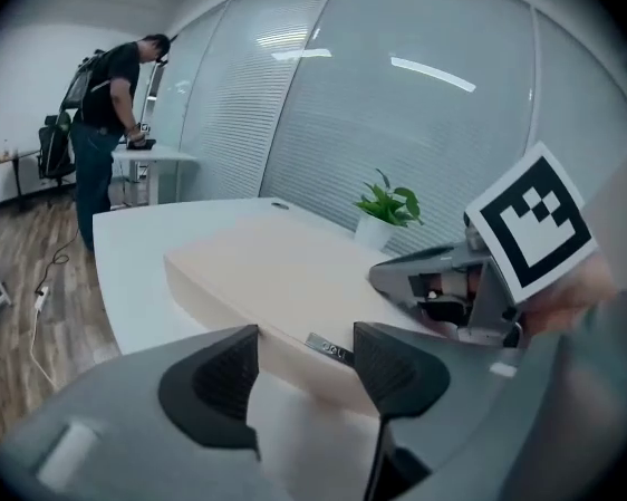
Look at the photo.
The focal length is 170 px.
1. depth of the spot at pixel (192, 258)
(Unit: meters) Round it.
That's 0.13 meters.
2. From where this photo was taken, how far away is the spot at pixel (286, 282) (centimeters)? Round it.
It's 15 centimeters away.
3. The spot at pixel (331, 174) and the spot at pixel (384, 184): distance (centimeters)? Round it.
Roughly 23 centimeters.
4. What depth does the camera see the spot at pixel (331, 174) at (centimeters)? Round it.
Looks like 70 centimeters.
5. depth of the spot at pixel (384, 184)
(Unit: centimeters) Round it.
Close to 62 centimeters.
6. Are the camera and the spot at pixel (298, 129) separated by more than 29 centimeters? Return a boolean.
True
